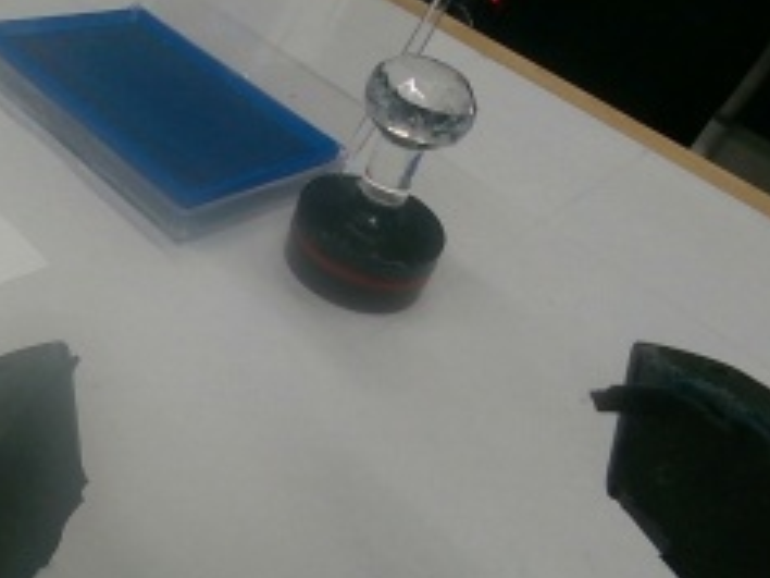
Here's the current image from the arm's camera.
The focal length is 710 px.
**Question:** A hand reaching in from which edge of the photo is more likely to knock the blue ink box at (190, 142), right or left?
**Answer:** Left.

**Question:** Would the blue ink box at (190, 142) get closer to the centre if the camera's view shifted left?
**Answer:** Yes.

